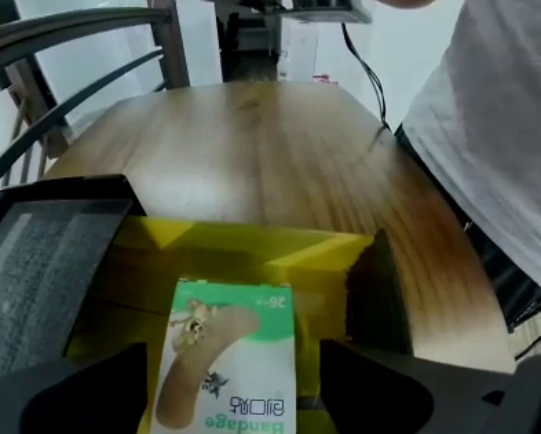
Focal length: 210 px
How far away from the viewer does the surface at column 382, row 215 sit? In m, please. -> 0.234m
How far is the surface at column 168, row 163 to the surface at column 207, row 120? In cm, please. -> 14.6cm
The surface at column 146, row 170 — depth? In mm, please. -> 271mm
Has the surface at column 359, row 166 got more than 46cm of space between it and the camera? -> no
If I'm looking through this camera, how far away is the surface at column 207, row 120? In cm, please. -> 37.8cm
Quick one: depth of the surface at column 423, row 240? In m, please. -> 0.215m
